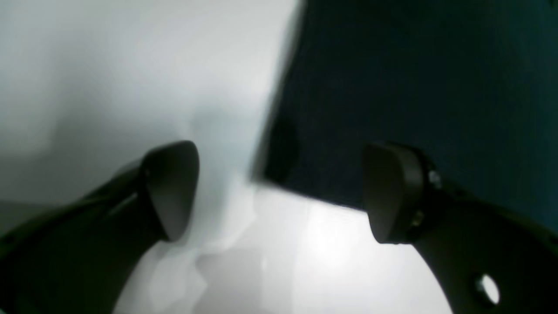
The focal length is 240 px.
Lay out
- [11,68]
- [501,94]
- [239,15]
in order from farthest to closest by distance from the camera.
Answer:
[501,94], [239,15], [11,68]

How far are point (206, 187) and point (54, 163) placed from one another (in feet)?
0.220

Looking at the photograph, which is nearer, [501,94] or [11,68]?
[11,68]

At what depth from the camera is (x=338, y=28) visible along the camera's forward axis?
0.163 metres

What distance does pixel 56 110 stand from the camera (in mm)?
105

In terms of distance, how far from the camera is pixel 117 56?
0.115m

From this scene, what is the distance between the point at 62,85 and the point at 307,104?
0.125 m

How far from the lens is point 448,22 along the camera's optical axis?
20.0cm

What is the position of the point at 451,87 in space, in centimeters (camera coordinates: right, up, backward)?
(14.2, 6.1, -19.8)

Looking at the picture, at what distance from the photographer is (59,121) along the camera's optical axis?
0.106 meters

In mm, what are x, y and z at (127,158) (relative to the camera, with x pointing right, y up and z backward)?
(-76, 0, -116)

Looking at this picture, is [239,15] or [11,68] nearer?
[11,68]

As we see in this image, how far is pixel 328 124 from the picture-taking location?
15.7 cm

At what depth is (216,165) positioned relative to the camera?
13.0 cm

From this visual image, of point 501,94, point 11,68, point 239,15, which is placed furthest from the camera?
point 501,94

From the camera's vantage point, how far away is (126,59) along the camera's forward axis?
116mm

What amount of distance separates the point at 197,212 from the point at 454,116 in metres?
0.213

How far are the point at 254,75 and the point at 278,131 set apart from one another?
0.036m

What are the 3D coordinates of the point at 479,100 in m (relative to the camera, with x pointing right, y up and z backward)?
(0.174, 0.052, -0.209)

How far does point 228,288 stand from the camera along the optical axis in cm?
13.0

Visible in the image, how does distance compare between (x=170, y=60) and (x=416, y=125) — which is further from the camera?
(x=416, y=125)

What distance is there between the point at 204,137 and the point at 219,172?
2.1 centimetres
